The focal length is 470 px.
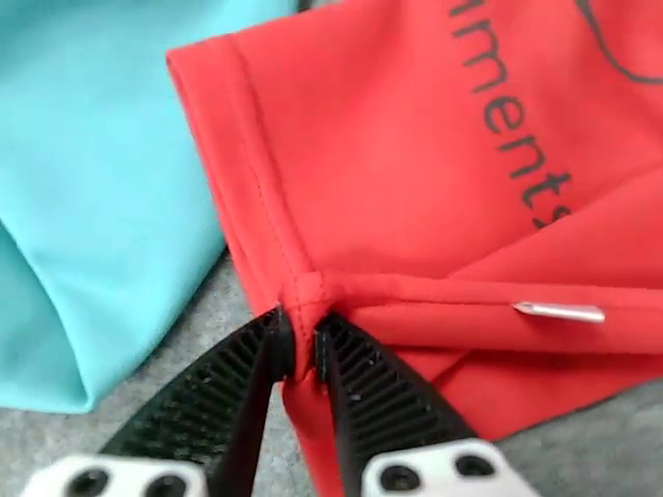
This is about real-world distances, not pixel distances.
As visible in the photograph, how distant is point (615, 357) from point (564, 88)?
84 mm

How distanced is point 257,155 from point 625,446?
13.8 cm

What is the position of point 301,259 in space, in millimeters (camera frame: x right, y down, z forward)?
(-5, 5, 140)

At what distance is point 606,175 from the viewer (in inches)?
5.79

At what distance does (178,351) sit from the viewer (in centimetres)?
16.0

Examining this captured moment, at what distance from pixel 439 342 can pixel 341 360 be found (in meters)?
0.033

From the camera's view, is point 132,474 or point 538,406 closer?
point 132,474

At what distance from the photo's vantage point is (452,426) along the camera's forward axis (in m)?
0.086

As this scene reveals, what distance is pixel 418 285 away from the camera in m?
0.126

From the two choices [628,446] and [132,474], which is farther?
[628,446]

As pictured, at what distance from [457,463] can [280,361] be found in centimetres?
5.4

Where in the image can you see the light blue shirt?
(92, 176)

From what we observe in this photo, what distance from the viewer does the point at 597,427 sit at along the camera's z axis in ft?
0.452

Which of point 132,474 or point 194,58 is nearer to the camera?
point 132,474

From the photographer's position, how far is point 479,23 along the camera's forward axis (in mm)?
160

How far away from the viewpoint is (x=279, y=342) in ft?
0.391

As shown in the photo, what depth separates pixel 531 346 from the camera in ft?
0.415

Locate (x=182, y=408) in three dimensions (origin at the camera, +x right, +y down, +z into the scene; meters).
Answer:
(-0.026, 0.032, 0.091)
